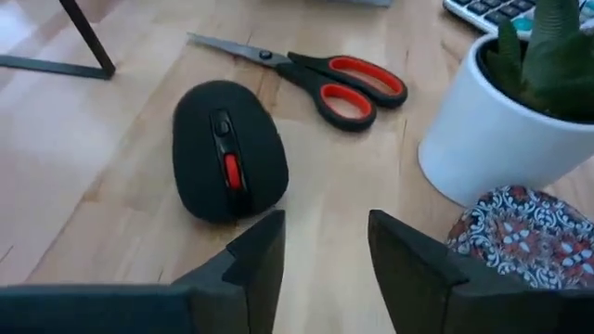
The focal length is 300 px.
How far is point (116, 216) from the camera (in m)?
0.168
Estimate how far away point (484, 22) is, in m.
0.290
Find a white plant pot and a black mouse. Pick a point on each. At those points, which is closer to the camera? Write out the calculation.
White plant pot: pixel (506, 130), depth ≈ 13.6 cm
Black mouse: pixel (227, 147), depth ≈ 15.8 cm
Comparison: 13.6 < 15.8
Answer: white plant pot
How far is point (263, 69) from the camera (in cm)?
25.3
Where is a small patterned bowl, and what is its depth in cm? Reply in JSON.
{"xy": [524, 231], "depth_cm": 13.0}
